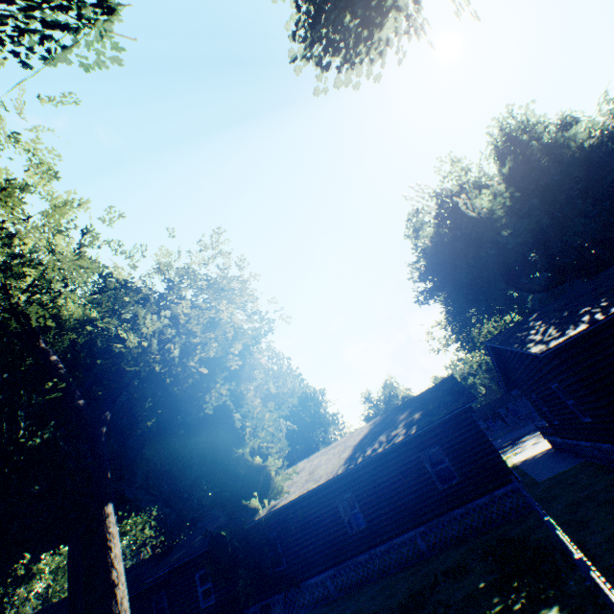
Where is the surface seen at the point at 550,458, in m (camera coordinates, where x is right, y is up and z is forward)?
(15.98, -9.93, 20.17)

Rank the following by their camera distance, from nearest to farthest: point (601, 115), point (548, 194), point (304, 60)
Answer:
point (304, 60) → point (548, 194) → point (601, 115)

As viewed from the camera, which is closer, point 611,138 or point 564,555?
point 564,555

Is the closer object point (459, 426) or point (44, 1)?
point (44, 1)

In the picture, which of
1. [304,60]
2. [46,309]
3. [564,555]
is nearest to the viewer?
[564,555]

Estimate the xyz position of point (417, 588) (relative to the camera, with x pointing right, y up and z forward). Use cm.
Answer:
(391, -995, 1084)

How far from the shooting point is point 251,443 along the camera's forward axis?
768 inches

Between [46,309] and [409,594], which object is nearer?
[409,594]

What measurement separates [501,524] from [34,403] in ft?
70.1

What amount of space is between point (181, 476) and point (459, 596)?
14.4 m

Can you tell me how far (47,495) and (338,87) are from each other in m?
21.2

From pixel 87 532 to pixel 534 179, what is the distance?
36.4 metres

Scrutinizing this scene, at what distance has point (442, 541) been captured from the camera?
44.3 ft

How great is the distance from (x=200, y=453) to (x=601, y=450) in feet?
64.6

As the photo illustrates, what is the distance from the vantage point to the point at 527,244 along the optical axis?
26891mm

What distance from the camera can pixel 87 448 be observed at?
16.5 meters

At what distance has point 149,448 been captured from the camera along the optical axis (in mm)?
17516

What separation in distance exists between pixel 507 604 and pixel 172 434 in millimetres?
19310

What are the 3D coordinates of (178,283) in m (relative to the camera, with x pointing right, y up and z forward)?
(-7.55, 1.39, 18.09)

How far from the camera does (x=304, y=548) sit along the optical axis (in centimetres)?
1584

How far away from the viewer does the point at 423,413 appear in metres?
16.0

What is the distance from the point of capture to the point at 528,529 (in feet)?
36.0

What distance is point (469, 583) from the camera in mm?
9281
